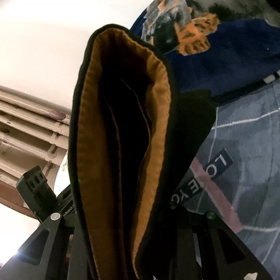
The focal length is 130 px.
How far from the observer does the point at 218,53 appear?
0.386ft

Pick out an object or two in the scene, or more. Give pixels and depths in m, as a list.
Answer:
- sheet (218, 166): 0.139 m

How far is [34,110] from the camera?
803mm

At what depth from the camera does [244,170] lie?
0.352 feet

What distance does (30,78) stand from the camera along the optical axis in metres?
0.554

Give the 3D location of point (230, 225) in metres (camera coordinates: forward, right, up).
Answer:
(0.092, 0.097, -0.087)

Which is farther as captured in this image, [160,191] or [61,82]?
[61,82]

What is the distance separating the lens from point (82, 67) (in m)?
0.048

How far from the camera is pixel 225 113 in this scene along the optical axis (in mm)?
151

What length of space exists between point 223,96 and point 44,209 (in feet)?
1.098

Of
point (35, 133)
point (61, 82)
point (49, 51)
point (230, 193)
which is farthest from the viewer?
point (35, 133)

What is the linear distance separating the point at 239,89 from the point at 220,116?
49mm

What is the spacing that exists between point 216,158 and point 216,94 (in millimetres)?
89

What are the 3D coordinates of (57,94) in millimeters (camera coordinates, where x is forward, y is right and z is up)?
(724, -539, 315)

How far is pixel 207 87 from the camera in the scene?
0.163m

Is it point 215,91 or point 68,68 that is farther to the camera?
point 68,68

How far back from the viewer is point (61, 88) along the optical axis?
0.662 metres

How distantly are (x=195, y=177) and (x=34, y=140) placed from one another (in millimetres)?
1087
